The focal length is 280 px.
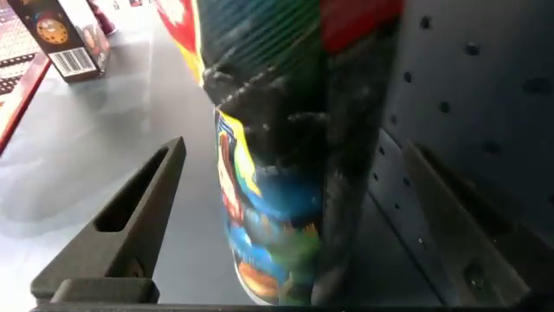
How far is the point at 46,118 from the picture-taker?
1.055 feet

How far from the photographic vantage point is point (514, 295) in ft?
0.214

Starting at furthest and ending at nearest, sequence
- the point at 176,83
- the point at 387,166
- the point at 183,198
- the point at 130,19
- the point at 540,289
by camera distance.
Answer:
1. the point at 130,19
2. the point at 176,83
3. the point at 183,198
4. the point at 387,166
5. the point at 540,289

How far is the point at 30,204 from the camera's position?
239 mm

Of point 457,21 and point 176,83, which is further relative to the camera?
point 176,83

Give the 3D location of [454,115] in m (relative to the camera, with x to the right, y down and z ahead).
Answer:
(0.075, -0.017, 0.118)

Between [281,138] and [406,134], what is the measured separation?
4.11 inches

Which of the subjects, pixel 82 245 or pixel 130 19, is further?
pixel 130 19

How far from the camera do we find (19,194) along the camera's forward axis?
9.72 inches

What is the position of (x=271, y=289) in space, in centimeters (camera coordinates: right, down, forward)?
(-0.2, 5.8, 12.2)

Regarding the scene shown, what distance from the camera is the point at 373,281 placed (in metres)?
0.170

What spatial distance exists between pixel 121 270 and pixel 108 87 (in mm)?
350

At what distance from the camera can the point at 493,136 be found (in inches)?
4.07

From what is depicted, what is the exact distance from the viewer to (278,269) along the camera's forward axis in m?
0.110

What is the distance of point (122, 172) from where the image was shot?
26.1 cm

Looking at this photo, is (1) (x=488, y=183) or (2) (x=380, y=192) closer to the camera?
(1) (x=488, y=183)

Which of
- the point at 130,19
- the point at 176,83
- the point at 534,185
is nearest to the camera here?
the point at 534,185

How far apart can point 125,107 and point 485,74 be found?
0.335 meters

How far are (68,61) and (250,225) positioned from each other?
1.151ft

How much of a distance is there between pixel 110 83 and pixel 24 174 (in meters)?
0.147

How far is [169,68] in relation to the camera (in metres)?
0.379

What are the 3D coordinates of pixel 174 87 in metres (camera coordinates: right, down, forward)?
(-0.126, -0.084, 0.347)
